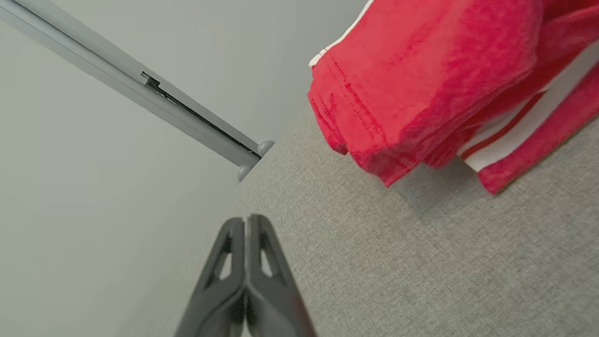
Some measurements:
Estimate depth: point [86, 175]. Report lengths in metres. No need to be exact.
0.71 m from the camera.

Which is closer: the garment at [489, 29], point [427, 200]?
The garment at [489, 29] is nearer the lens.

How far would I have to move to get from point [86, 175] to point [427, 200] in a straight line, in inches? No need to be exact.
Roughly 27 in in a straight line.

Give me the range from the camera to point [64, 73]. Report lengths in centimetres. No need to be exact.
It's roughly 63 cm from the lens.

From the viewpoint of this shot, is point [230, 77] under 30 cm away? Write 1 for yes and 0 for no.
0

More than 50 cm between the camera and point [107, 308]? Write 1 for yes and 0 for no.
1

